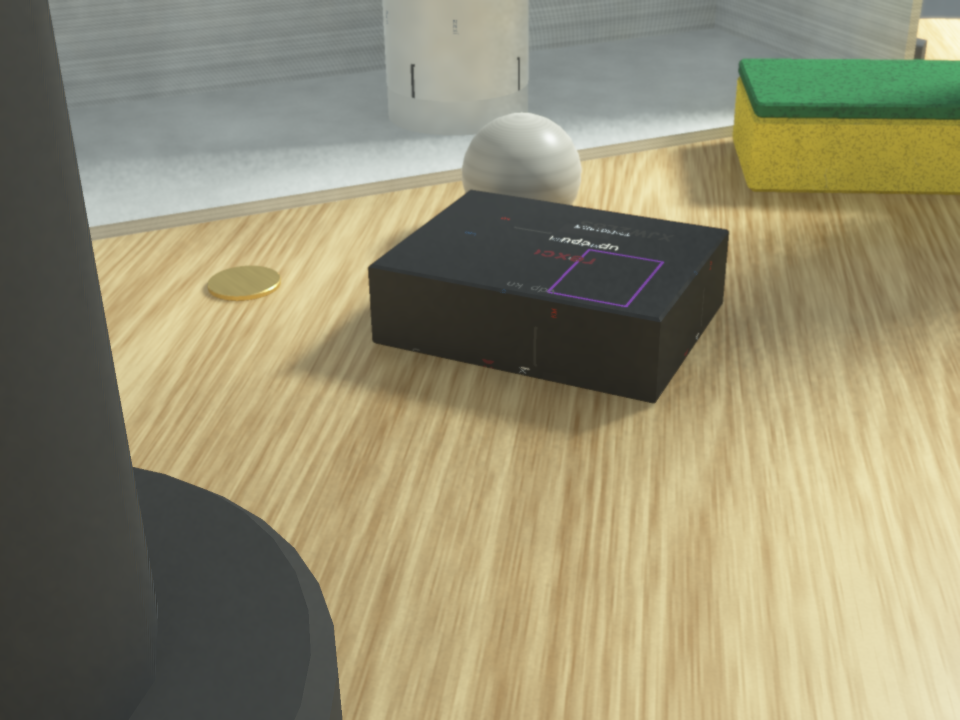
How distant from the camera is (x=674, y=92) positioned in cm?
57.7

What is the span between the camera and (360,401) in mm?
337

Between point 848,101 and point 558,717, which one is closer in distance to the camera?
point 558,717

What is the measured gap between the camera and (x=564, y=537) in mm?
281

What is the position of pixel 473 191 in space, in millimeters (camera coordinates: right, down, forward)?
(-2, -56, 406)

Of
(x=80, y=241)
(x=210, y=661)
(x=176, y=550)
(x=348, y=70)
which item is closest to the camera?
(x=80, y=241)

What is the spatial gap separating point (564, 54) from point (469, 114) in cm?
14.2

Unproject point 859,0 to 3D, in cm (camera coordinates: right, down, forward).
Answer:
(17.9, -17.0, 57.3)

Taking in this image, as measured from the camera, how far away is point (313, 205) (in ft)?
1.539

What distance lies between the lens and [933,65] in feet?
1.636

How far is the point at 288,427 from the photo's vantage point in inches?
12.82

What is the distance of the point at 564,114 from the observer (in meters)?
0.549

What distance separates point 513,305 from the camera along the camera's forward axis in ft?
1.110

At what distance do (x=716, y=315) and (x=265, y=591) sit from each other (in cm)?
21.0

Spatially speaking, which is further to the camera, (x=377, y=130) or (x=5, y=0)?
(x=377, y=130)

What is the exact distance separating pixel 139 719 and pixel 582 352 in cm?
18.0

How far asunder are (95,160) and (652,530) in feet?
1.054

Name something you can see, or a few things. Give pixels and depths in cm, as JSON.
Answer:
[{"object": "box", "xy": [552, 292], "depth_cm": 33.6}, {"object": "coin", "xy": [244, 283], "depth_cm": 40.2}]
